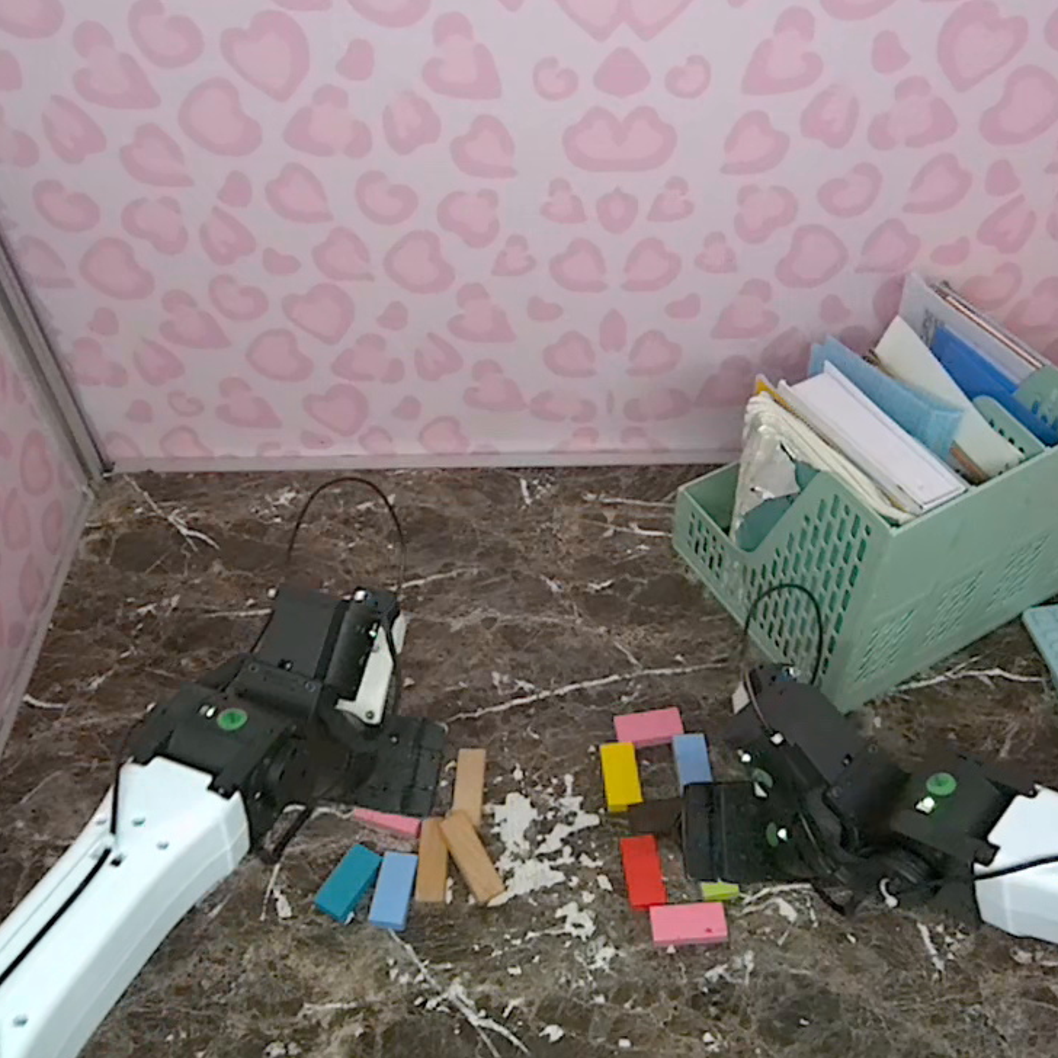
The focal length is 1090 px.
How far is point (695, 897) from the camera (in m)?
0.91
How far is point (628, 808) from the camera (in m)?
0.95
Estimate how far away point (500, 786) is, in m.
0.98
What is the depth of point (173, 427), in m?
1.25
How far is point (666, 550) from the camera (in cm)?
115.6
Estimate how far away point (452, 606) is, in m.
1.11
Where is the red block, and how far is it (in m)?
(643, 859), 0.924 m
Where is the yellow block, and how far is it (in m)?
(622, 789), 0.966 m
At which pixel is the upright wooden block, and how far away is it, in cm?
(471, 759), 98.6 cm
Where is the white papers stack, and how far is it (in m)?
(798, 422), 0.897 m
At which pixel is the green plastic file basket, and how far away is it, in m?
(872, 606), 0.876 m
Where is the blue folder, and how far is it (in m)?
(975, 369), 0.998 m
